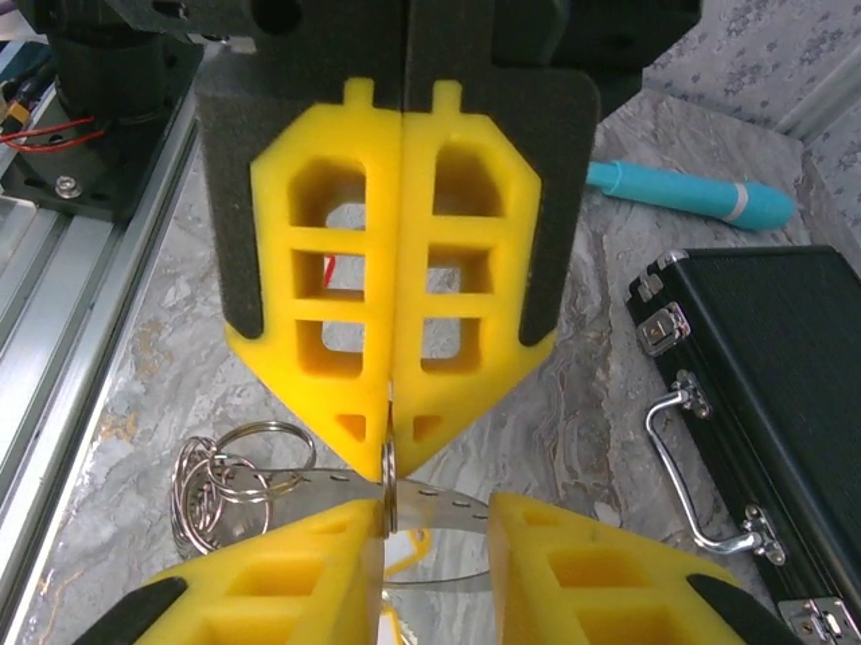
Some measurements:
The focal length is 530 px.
Query: gap between jaw tips and the black case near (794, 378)?
Result: 35.1 centimeters
